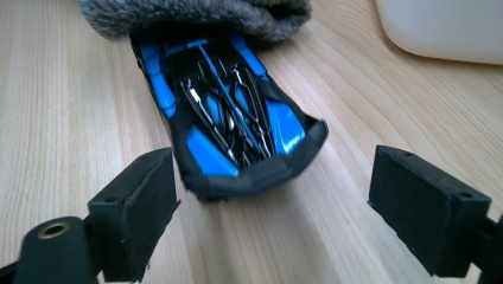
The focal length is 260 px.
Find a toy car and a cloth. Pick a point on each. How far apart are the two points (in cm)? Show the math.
Toy car: at (247, 139), depth ≈ 11.5 cm
Cloth: at (269, 19), depth ≈ 16.2 cm
Gap in the image plane ≈ 7.8 cm
Depth gap = 16.2 − 11.5 = 4.7 cm
Straight-line distance = √(gap in the image plane² + depth gap²) = √(7.8² + 4.7²) = 9.1 cm
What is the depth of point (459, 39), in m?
0.171
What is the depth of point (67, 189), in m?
0.131
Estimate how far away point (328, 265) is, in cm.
11.9
